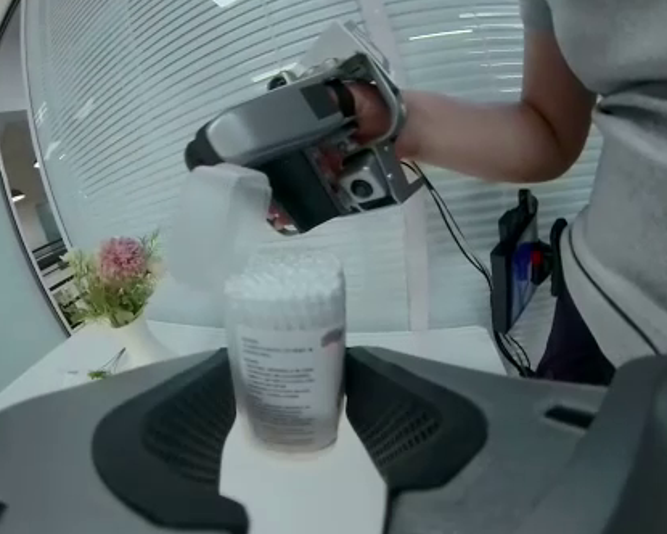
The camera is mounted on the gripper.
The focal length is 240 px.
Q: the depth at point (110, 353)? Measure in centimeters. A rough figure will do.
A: 50 cm.
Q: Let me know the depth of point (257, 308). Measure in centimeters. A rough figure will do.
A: 7 cm.
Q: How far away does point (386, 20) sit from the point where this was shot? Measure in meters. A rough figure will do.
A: 0.25 m.
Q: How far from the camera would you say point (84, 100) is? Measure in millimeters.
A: 347 mm.
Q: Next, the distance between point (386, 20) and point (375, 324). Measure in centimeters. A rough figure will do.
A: 54 cm.
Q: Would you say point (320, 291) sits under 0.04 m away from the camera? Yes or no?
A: No.
